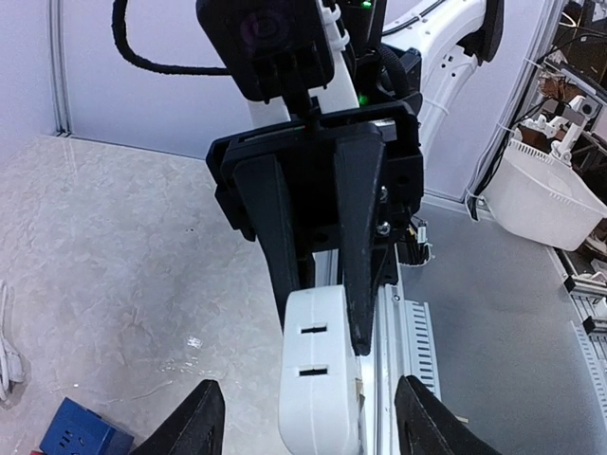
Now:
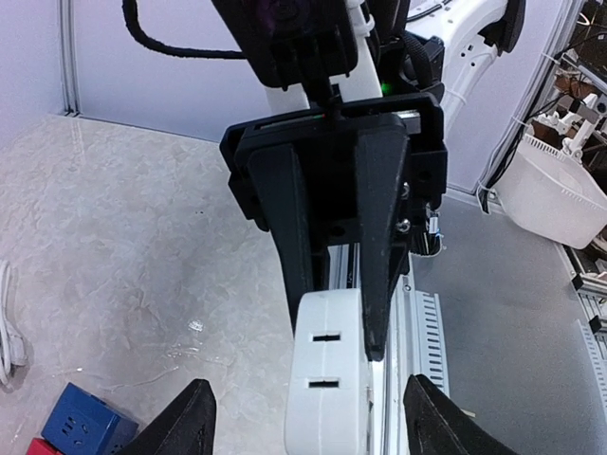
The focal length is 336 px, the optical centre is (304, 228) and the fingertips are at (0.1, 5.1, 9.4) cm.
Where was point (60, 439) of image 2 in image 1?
[57, 452]
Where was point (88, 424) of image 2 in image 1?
[85, 437]
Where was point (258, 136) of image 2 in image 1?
[242, 148]
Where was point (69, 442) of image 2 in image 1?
[67, 454]
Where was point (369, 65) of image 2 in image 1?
[345, 78]
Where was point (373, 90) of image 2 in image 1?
[350, 101]
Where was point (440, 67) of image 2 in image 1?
[418, 78]
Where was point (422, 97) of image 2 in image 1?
[397, 105]
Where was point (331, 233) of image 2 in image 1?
[315, 240]
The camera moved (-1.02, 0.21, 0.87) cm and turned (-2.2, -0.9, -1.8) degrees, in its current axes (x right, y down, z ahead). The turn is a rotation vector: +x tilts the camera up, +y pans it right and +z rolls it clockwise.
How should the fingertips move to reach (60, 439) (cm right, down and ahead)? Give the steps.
Match in image 1: (57, 452)
Lens distortion: too large to triangulate
Depth: about 18.0 cm
Right of the camera: about -19.6 cm
Down from the camera: about 17.0 cm
From the fingertips = (right, down, depth) - fingertips = (-19.6, 17.0, 18.0) - (0.1, 5.1, 9.4) = (-19.7, 11.9, 8.6) cm
Would the fingertips close on that exact spot? no
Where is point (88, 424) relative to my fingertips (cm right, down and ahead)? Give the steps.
Match in image 1: (85, 437)
Lens distortion: too large to triangulate
Depth: about 19.6 cm
Right of the camera: about -17.2 cm
Down from the camera: about 15.6 cm
From the fingertips = (right, down, depth) - fingertips = (-17.2, 15.6, 19.6) - (0.1, 5.1, 9.4) = (-17.3, 10.5, 10.2) cm
Would the fingertips close on that exact spot? no
